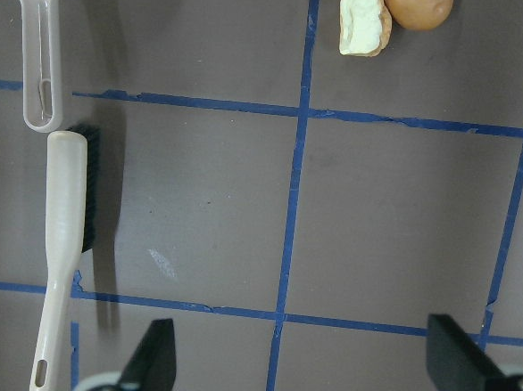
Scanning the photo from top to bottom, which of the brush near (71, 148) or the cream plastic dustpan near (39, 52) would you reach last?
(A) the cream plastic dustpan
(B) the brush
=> (B)
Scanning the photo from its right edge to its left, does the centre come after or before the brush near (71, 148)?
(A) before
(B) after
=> (A)
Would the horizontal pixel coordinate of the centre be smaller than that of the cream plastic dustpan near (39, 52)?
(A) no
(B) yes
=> (A)
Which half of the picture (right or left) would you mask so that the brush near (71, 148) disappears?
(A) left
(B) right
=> (A)
